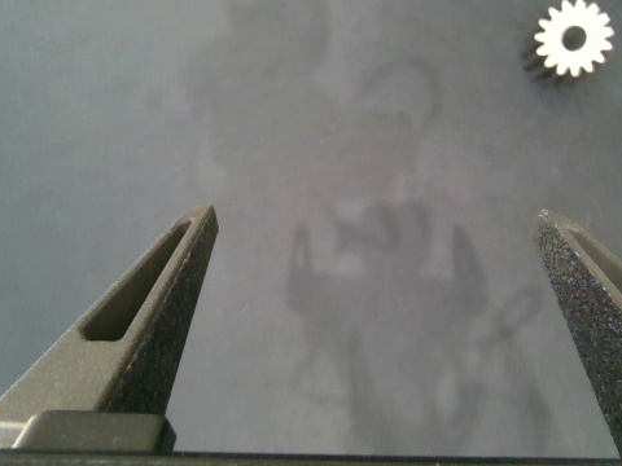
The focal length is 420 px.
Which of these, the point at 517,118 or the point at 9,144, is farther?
the point at 9,144

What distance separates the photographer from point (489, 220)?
0.267 m

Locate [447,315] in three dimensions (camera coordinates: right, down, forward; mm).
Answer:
(92, 55, 277)

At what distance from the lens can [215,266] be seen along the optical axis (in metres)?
0.297

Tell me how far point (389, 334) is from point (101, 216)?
0.708 ft

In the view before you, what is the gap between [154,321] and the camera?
0.277 feet

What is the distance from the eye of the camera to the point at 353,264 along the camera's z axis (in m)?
0.283

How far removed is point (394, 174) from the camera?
0.273 metres

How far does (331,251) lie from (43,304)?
212 mm

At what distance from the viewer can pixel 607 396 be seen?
3.38 inches

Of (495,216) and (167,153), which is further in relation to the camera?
(167,153)

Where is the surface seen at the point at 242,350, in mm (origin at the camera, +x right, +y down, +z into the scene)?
(-47, 83, 300)

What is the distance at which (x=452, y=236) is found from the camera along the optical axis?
27.2 centimetres

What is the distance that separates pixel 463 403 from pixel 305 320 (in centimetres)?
12.3

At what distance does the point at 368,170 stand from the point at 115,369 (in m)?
0.224

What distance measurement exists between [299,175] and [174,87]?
0.338 ft

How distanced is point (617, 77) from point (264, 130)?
0.226 metres

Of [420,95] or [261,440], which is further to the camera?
[261,440]

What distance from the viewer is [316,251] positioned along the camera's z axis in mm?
286

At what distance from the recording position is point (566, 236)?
105 millimetres

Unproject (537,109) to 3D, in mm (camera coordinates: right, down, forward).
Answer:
(144, -79, 256)
